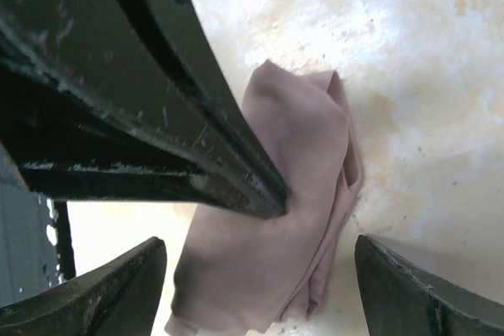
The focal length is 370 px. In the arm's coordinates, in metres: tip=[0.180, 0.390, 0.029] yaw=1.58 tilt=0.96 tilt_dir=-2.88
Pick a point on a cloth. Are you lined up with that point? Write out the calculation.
Cloth: pixel (254, 264)
Going straight down, the gripper lands at: (261, 245)
Error right in the image ≈ 0.002 m
Error up in the image ≈ -0.006 m
Image right, in the arm's axes = (cos(yaw), sin(yaw)) = (cos(1.58), sin(1.58)) = (-0.009, 1.000)
Image up, in the arm's axes = (-sin(yaw), cos(yaw)) = (-1.000, -0.009)
Move = error right · image right + error up · image up = 0.002 · (-0.009, 1.000) + (-0.006) · (-1.000, -0.009) = (0.006, 0.002) m
Target = tip + move = (0.180, 0.390) + (0.006, 0.002) = (0.186, 0.392) m
Length of the move = √(0.006² + 0.002²) = 0.006 m
Lined up (within 0.02 m)? 0.006 < 0.02, so yes
